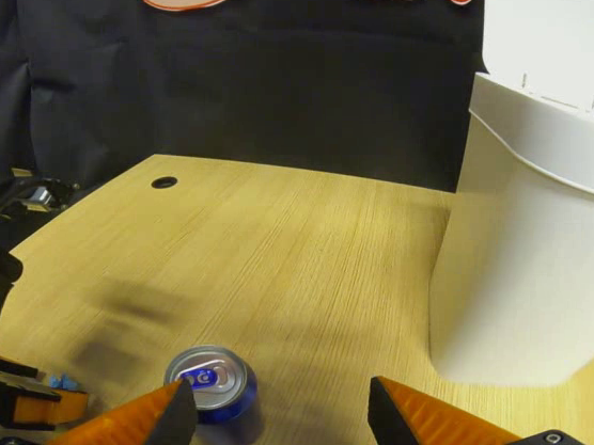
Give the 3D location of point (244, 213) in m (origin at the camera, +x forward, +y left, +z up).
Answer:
(0.590, 0.092, 0.017)

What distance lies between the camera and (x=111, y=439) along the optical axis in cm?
8.4

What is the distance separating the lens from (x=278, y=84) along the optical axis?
564mm

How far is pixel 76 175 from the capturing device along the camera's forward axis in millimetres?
740

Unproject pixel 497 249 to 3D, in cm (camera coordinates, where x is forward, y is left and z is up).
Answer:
(21.3, -14.3, -1.9)

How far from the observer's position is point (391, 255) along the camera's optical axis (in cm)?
50.0

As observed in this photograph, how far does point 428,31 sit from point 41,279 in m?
0.776

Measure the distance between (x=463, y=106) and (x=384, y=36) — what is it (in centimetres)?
17.6

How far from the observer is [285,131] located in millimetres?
634

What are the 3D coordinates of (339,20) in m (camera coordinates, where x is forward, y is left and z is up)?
(0.443, -0.071, 0.357)

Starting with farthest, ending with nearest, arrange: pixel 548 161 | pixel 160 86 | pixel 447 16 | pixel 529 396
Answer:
pixel 160 86, pixel 447 16, pixel 529 396, pixel 548 161

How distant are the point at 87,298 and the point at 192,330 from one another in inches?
7.57

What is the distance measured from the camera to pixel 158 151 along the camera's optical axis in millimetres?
765

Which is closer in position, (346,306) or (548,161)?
(548,161)

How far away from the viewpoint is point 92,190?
76.6cm

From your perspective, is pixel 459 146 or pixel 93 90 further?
pixel 93 90

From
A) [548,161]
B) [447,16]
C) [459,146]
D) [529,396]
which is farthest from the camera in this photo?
[459,146]

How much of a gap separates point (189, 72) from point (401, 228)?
51.6cm

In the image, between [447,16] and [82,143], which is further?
[82,143]

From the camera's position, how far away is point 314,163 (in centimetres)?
67.0

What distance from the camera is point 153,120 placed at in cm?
70.3

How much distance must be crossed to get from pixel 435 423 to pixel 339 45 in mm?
553

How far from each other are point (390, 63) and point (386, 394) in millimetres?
517
